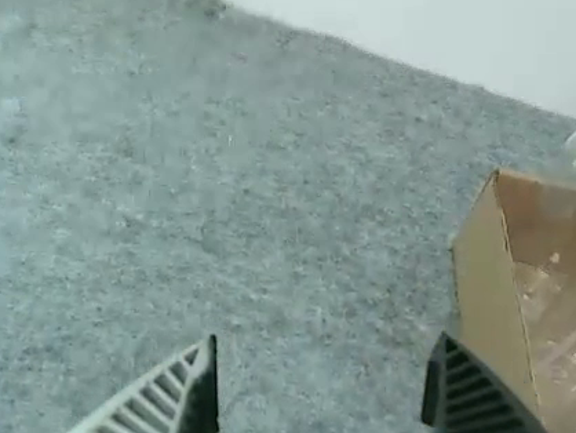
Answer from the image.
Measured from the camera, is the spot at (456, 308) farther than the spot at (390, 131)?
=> No
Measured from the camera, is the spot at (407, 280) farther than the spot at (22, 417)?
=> Yes
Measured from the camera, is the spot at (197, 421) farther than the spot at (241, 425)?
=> No
